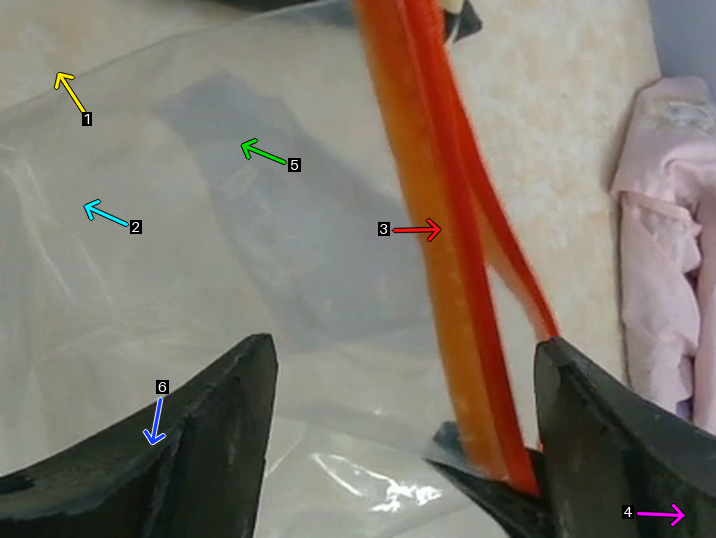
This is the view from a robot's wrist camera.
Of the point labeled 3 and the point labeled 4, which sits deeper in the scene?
The point labeled 3 is the more distant one.
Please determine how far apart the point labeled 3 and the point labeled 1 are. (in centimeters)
roughly 26.4 centimeters
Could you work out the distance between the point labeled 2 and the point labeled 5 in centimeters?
The distance is about 9.1 centimeters.
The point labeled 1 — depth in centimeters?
Depth: 32.7 centimeters.
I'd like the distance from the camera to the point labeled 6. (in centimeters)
The depth is 9.2 centimeters.
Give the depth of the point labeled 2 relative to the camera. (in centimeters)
32.8 centimeters from the camera.
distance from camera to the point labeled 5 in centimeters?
Approximately 38.2 centimeters.
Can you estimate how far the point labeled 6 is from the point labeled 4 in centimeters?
Best guess: 6.4 centimeters.
